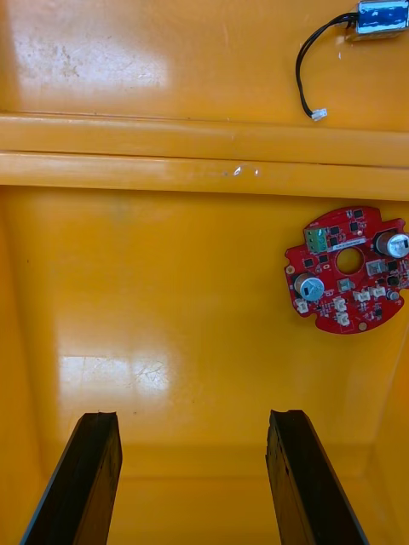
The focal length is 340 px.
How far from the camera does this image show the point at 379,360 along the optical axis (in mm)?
270

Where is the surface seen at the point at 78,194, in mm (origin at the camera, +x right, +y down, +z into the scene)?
(-78, -46, 221)

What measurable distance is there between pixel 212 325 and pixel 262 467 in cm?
15.8

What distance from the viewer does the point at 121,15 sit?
188 mm

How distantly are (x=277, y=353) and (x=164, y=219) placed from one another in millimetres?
138

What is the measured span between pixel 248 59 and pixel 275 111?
0.111 ft

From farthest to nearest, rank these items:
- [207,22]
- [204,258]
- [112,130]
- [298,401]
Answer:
[298,401] → [204,258] → [207,22] → [112,130]

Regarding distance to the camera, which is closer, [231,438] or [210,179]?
[210,179]

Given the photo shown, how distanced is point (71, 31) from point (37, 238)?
0.128 meters

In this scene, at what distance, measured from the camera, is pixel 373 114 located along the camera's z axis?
0.209 m

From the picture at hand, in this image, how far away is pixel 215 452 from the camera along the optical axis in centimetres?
29.9

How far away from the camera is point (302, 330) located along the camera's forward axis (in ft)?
0.847

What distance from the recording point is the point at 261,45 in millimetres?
195

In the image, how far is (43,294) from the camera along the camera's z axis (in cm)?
24.4

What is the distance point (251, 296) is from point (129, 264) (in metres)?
0.092

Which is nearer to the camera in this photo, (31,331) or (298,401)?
(31,331)

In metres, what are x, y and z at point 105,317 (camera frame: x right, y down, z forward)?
(-0.068, 0.040, 0.251)

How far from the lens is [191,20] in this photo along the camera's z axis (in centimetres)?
19.0

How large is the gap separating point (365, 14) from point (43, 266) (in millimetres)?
249

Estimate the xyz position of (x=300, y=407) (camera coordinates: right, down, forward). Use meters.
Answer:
(0.089, 0.123, 0.285)

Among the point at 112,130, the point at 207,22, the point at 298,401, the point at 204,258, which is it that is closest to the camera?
the point at 112,130

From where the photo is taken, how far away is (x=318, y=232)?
0.223m

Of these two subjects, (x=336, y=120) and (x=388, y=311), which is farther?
(x=388, y=311)
